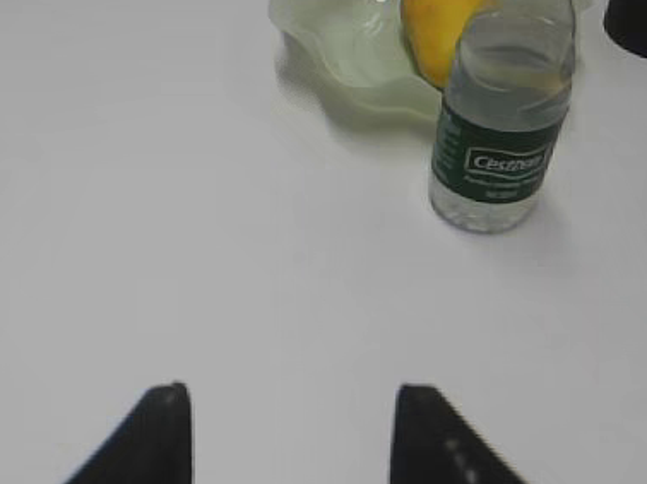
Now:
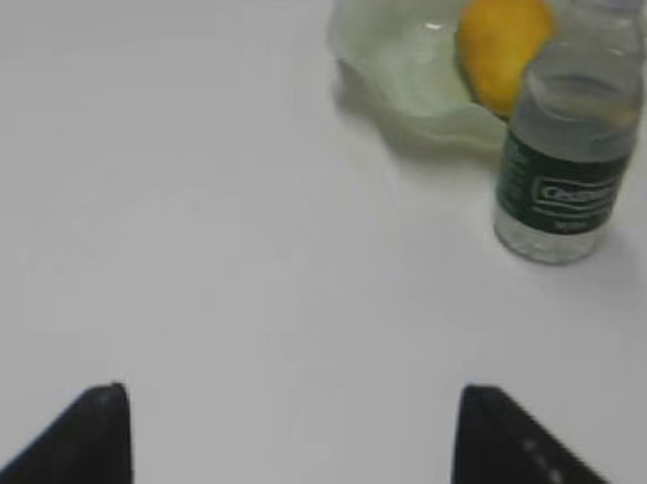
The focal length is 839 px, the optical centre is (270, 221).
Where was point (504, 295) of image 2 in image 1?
[438, 265]
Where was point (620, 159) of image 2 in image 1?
[550, 128]
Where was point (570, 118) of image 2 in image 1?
[500, 88]
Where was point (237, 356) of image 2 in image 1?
[169, 328]
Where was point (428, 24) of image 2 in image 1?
out of view
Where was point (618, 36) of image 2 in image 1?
[549, 5]
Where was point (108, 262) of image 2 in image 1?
[42, 234]
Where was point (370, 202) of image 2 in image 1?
[310, 174]
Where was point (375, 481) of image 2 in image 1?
[302, 449]
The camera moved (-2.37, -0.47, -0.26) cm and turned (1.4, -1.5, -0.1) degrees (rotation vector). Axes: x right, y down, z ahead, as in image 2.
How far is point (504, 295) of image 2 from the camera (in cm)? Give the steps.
Match in image 1: (438, 265)
Lens distortion: small
Corrected for the turn = (438, 265) rotated by (-1.4, 1.5, 0.1) degrees = (461, 286)
Parallax in x = 461 - 504 = -43 px
Pixels from centre = 461 - 270 = 191 px
Depth = (focal length * move right - pixels from centre * move ahead) / parallax = (839 * (-2.37) - 191 * (-0.26)) / (-43) = (-1988.43 - (-49.66)) / (-43) = -1938.77 / (-43) = 45.1 cm
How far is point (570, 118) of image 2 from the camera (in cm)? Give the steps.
Match in image 1: (500, 88)
Lens distortion: small
Corrected for the turn = (500, 88) rotated by (-1.4, 1.5, 0.1) degrees = (523, 108)
Parallax in x = 523 - 570 = -47 px
Pixels from centre = 523 - 270 = 253 px
Depth = (focal length * move right - pixels from centre * move ahead) / parallax = (839 * (-2.37) - 253 * (-0.26)) / (-47) = (-1988.43 - (-65.78)) / (-47) = -1922.65 / (-47) = 40.9 cm
